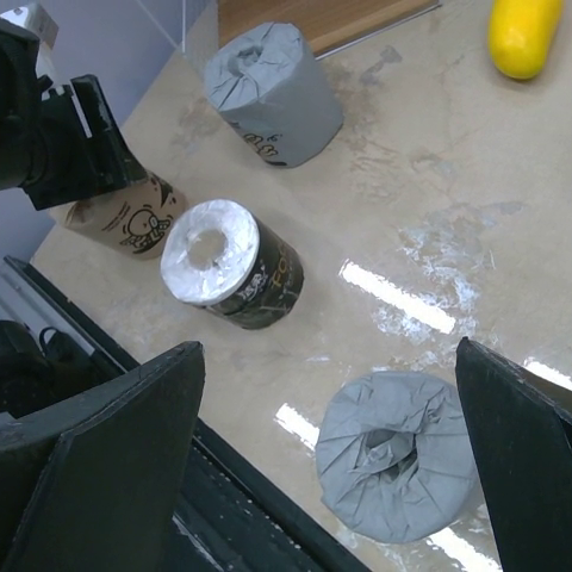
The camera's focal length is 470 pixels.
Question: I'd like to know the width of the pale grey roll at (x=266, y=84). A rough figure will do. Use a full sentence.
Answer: In reality, the pale grey roll at (x=266, y=84) is 11 cm wide.

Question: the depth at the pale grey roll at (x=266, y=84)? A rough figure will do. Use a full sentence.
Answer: The scene depth at the pale grey roll at (x=266, y=84) is 44 cm.

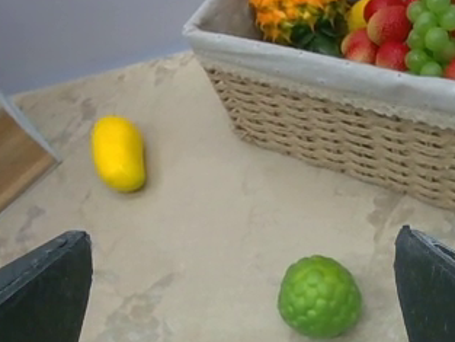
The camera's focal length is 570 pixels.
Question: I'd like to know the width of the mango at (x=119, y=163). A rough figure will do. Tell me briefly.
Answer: In reality, the mango at (x=119, y=163) is 6 cm wide.

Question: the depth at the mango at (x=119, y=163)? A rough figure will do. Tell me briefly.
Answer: The scene depth at the mango at (x=119, y=163) is 70 cm.

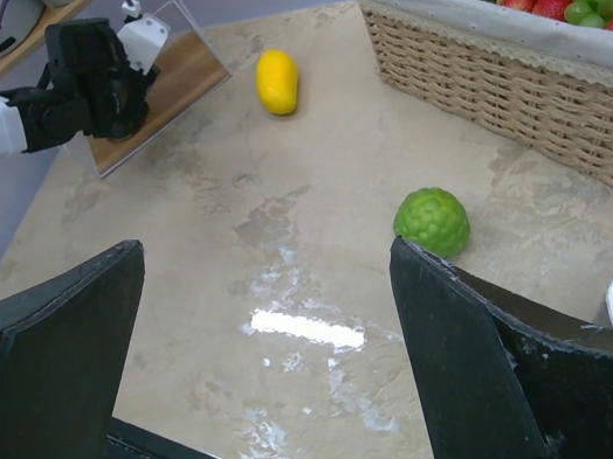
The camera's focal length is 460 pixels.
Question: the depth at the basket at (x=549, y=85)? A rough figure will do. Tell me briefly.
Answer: The scene depth at the basket at (x=549, y=85) is 42 cm.

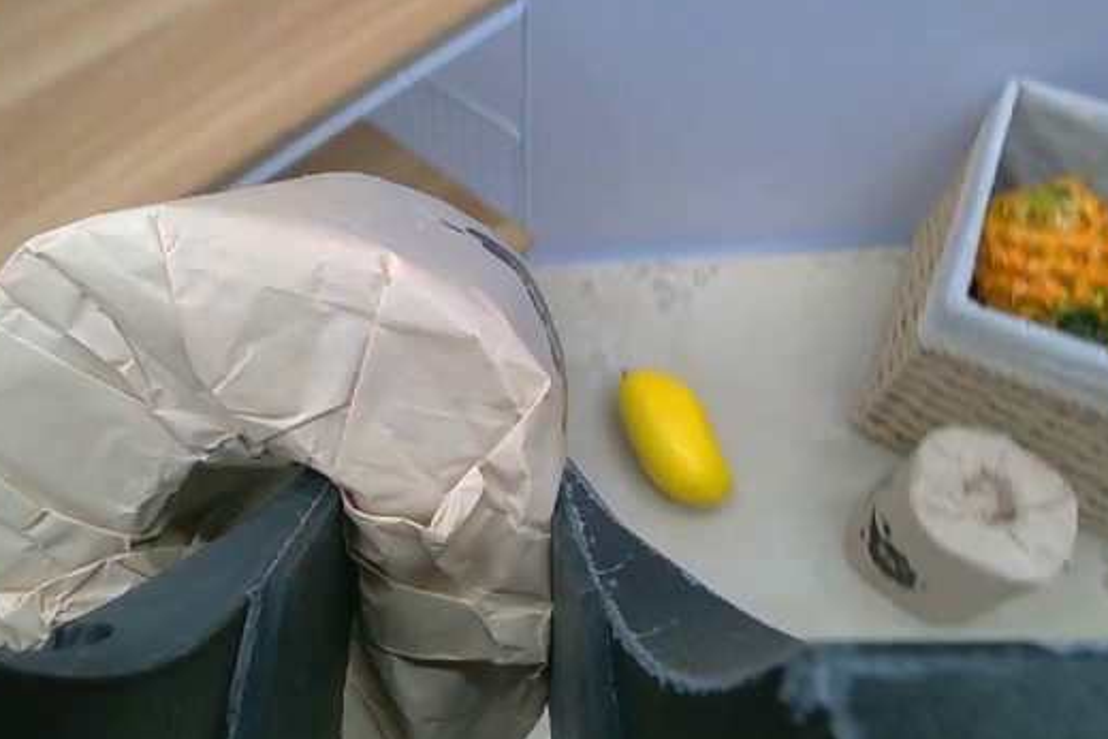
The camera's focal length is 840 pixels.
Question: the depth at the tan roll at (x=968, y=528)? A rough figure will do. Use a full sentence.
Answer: The scene depth at the tan roll at (x=968, y=528) is 52 cm.

